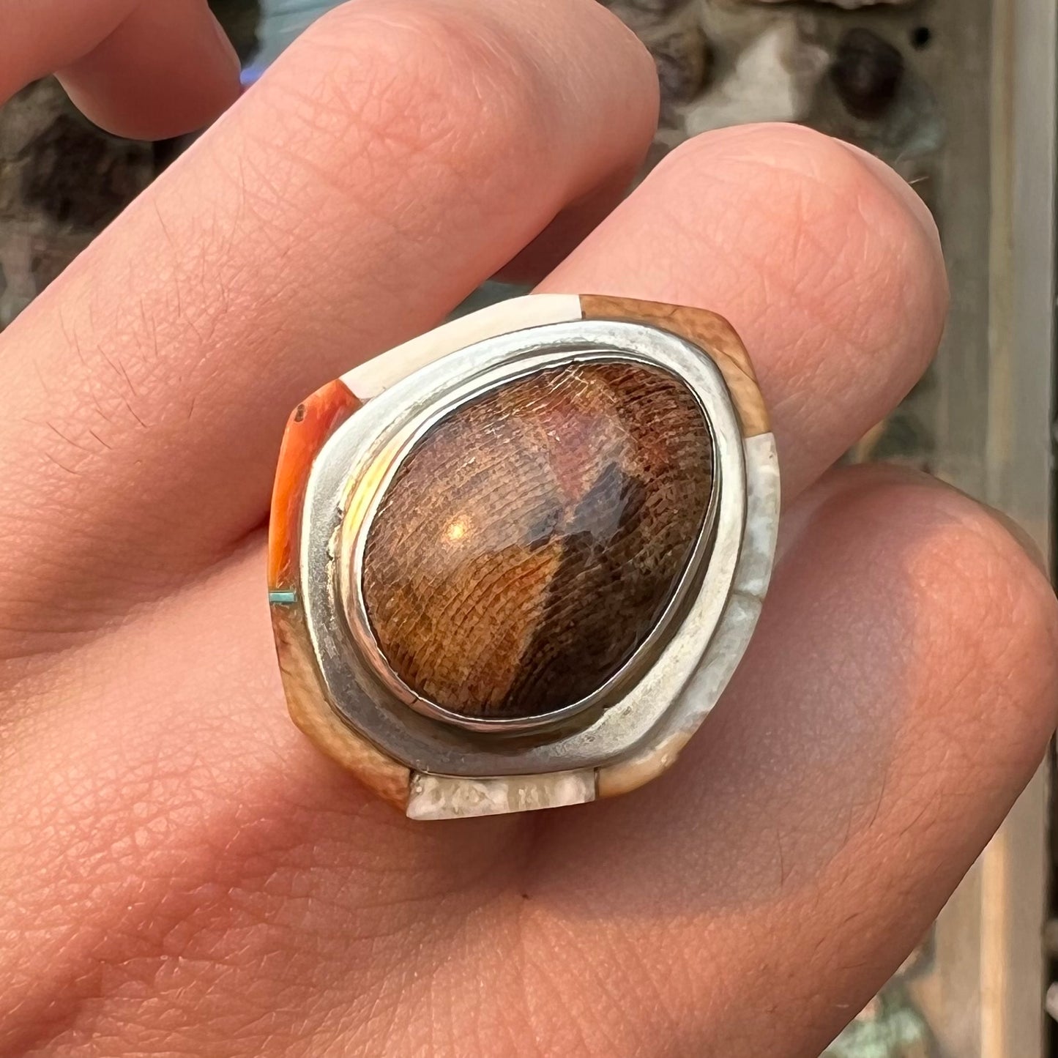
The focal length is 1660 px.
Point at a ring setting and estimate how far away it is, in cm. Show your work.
Pixel: (523, 553)
Opposite edges: (337, 756), (725, 325)
Size in pixels = √((725 − 337)² + (756 − 325)²) = 580 px
Physical size ≈ 3.6 cm
Depth = focal length × physical size ÷ size in pixels = 1660 × 3.6 ÷ 580 = 10.3 cm
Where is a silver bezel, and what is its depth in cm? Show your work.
Pixel: (361, 494)
Opposite edges: (370, 739), (675, 335)
Size in pixels = √((675 − 370)² + (739 − 335)²) = 506 px
Physical size ≈ 3.2 cm
Depth = focal length × physical size ÷ size in pixels = 1660 × 3.2 ÷ 506 = 10.5 cm
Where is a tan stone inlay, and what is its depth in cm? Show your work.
Pixel: (701, 337)
Opposite edges: (583, 294), (769, 419)
Size in pixels = √((769 − 583)² + (419 − 294)²) = 224 px
Physical size ≈ 1.4 cm
Depth = focal length × physical size ÷ size in pixels = 1660 × 1.4 ÷ 224 = 10.4 cm
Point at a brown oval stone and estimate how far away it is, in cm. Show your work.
Pixel: (537, 539)
Opposite edges: (408, 684), (677, 380)
Size in pixels = √((677 − 408)² + (684 − 380)²) = 406 px
Physical size ≈ 2.4 cm
Depth = focal length × physical size ÷ size in pixels = 1660 × 2.4 ÷ 406 = 9.8 cm
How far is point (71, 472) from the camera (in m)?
0.121
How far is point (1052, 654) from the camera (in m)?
0.126
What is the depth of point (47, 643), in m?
0.123
